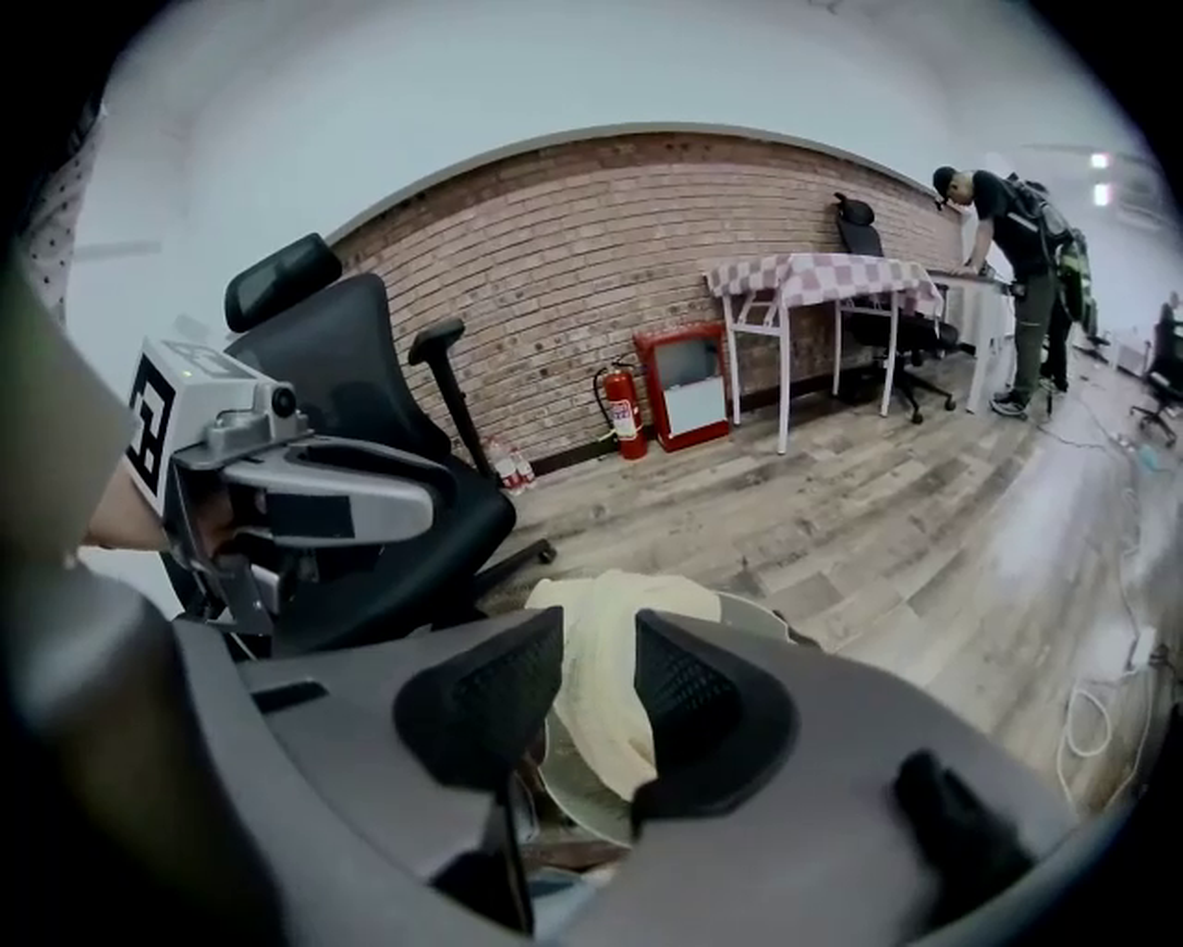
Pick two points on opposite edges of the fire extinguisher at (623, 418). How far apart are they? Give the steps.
Real span ≈ 45.9 cm
Edge pixels: (607, 367), (637, 458)
Span in the image = √((637 - 607)² + (458 - 367)²) = 96 px
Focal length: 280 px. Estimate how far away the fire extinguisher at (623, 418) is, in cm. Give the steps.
Depth = focal length · real span / span in the image = 280 · 45.9 / 96 = 133.9 cm
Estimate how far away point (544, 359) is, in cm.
122.3
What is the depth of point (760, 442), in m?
1.199
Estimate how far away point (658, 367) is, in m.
1.134
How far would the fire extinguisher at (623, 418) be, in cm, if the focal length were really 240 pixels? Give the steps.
Depth = focal length · real span / span in the image = 240 · 45.9 / 96 = 114.8 cm
